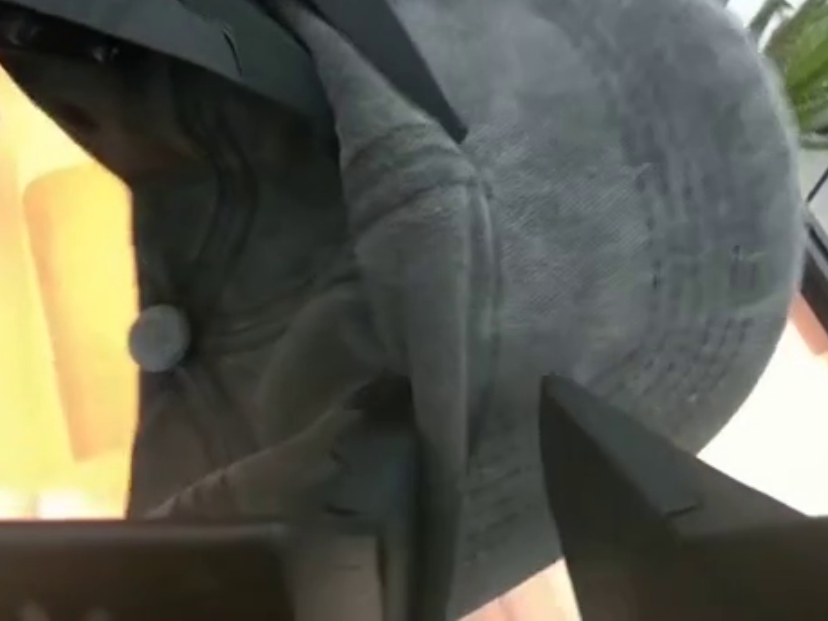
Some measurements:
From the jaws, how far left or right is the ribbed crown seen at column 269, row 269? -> 4.6 cm left.
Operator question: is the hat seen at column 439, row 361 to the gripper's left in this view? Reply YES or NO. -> YES
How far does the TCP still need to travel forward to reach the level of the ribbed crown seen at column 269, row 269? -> The ribbed crown seen at column 269, row 269: 2.3 cm.
